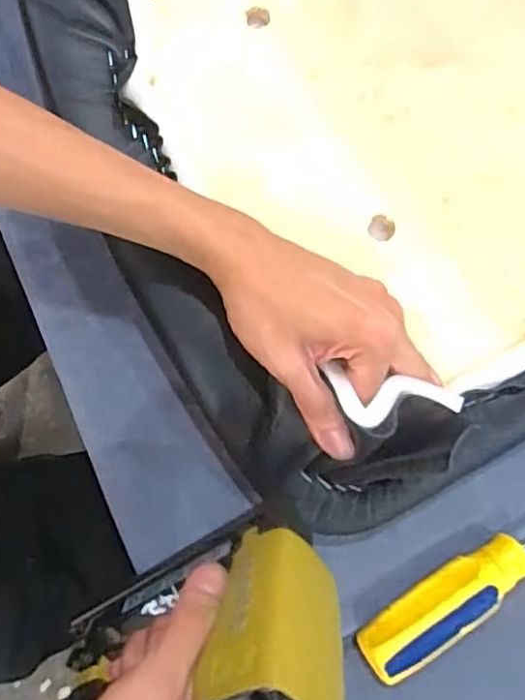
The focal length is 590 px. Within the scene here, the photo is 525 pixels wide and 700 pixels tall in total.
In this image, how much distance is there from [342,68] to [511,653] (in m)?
0.382

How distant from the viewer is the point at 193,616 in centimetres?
29.6

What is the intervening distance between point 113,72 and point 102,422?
0.797 ft

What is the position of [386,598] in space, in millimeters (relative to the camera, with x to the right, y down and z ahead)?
(66, 143, 435)

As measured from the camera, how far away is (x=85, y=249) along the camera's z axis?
0.411m

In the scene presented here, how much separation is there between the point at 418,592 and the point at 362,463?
0.109 m

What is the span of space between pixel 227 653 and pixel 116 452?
0.538ft

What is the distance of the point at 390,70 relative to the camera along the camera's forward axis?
16.20 inches

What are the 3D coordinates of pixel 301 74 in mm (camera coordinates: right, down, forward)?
(27, -197, 401)

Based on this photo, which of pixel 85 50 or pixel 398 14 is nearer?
pixel 85 50

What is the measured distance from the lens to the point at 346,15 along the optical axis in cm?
40.8

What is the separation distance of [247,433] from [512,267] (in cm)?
20.6

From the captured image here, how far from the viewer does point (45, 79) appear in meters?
0.364

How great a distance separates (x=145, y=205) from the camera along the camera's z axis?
30.6 centimetres

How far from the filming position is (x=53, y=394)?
1193mm

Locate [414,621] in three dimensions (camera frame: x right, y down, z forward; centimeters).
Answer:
(7.8, 14.6, 41.5)

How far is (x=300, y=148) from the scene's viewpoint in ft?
1.313

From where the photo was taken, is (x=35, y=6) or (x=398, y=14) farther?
(x=398, y=14)

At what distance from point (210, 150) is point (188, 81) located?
0.051 meters

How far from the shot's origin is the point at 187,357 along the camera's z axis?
385 millimetres
